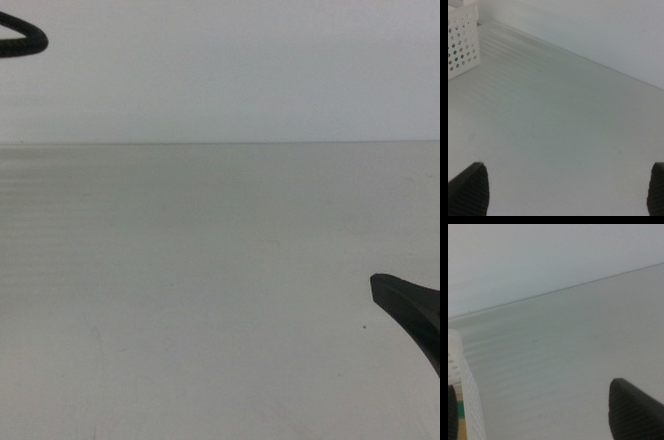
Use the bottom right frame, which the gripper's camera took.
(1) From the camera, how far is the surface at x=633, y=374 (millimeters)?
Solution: Around 475 mm.
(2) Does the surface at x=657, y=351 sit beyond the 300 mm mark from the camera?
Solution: Yep.
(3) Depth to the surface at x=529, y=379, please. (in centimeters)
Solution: 48.2 cm.
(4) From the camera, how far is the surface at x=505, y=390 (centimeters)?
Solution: Close to 47.0 cm.
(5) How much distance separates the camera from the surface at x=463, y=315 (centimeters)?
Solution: I'd say 58.9 cm.
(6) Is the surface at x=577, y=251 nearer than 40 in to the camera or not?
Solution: Yep.
